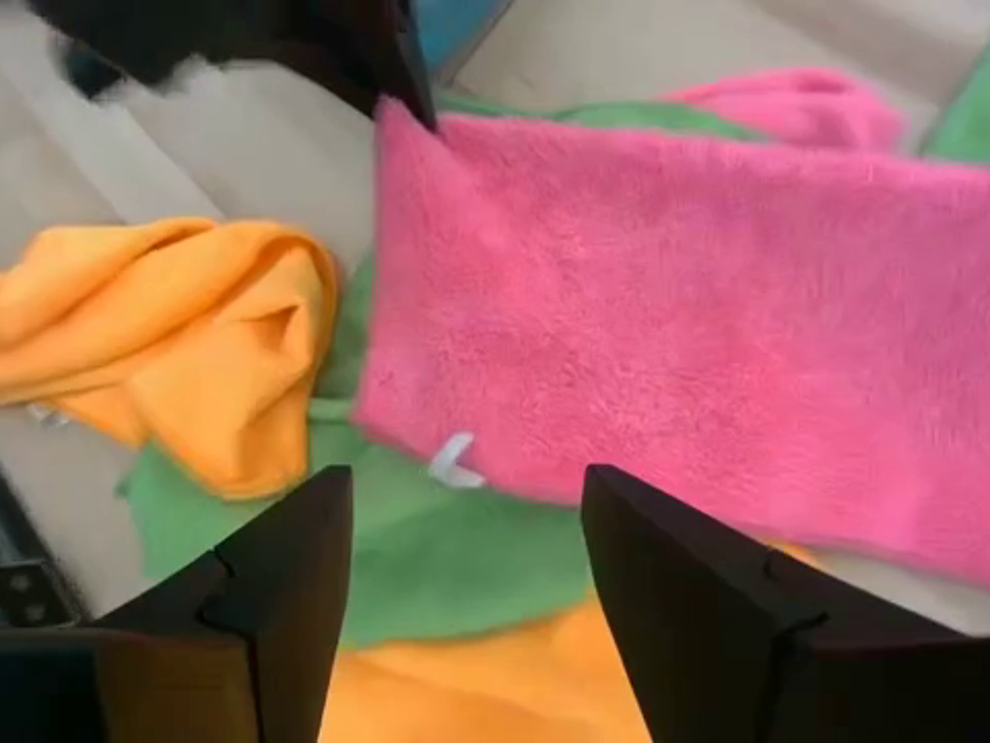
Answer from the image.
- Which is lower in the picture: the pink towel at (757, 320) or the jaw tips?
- The jaw tips
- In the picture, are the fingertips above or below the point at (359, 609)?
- Above
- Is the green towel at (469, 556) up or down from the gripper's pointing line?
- Down
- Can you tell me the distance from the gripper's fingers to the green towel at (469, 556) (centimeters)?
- 18.0 cm
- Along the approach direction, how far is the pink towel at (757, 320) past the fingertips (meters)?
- 0.150 m
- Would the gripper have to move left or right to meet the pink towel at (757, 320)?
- Right
